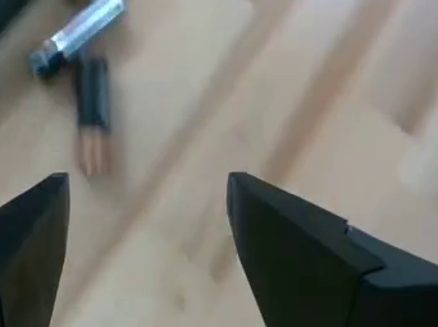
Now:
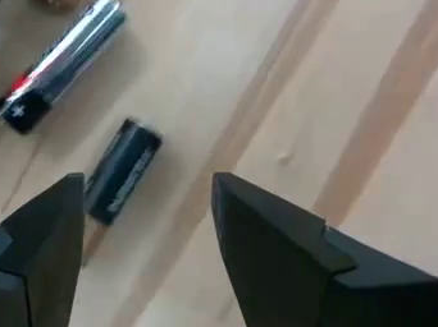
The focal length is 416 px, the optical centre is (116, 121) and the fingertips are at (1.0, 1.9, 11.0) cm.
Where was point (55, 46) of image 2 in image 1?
[77, 21]
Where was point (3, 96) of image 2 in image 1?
[36, 47]
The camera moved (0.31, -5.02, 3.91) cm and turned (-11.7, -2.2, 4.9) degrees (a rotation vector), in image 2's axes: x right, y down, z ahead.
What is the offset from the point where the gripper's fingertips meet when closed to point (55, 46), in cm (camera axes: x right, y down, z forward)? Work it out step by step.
In image 1: (77, 21)
Lens distortion: small
Corrected for the turn = (77, 21) rotated by (11.7, 2.2, -4.9) degrees = (78, -71)
Shift in y = -71 - 46 = -117 px
Pixels from centre = -71 - 121 = -192 px
Depth = (focal length * move down - pixels from centre * move ahead) / shift = (416 * (-5.02) - (-192) * 3.91) / (-117) = (-2088.32 - (-750.72)) / (-117) = -1337.6 / (-117) = 11.4 cm
Right of the camera = (x - centre x) * depth / focal length = (55 - 116) * 11.4 / 416 = -1.7 cm
Down from the camera = (y - centre y) * depth / focal length = (46 - 121) * 11.4 / 416 = -2.1 cm
From the fingertips = (right, down, depth) - fingertips = (-1.7, -2.1, 11.4) - (1.0, 1.9, 11.0) = (-2.7, -4.0, 0.4) cm
Is that point where the fingertips would close? no
